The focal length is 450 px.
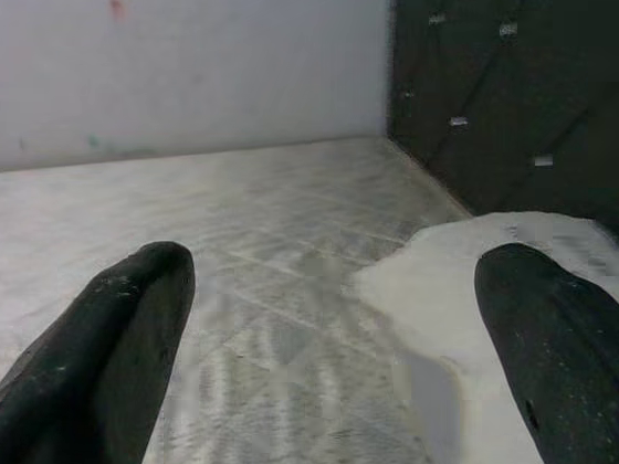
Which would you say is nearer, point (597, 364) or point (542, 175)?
point (597, 364)

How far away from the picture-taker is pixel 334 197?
992 mm

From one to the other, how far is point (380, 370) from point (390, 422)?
0.08 m

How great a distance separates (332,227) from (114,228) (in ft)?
1.46

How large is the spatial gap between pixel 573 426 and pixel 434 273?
1.535ft

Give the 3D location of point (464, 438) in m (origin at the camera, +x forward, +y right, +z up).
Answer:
(0.375, 0.131, -0.174)

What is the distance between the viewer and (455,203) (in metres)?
0.92

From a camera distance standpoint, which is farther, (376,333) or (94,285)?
(376,333)

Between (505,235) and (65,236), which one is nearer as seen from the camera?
(505,235)

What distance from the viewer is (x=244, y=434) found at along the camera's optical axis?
1.632ft

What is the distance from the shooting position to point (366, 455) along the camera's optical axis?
472 mm

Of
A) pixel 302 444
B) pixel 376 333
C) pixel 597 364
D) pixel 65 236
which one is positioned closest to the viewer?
pixel 597 364

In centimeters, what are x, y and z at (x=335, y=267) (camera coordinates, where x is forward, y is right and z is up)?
(76.5, 4.4, -6.1)

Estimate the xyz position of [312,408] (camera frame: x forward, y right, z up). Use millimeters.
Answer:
(525, 3, -208)

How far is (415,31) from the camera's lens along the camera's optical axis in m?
1.03

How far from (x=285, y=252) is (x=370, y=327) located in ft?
0.79

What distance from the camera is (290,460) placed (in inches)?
18.50

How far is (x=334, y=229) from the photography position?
872 millimetres

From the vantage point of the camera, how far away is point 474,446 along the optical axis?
1.196 ft

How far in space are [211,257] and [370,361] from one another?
361 mm

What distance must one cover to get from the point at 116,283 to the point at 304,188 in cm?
96.4

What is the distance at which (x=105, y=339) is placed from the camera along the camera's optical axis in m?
0.06

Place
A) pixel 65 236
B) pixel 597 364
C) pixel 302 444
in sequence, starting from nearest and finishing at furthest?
pixel 597 364, pixel 302 444, pixel 65 236
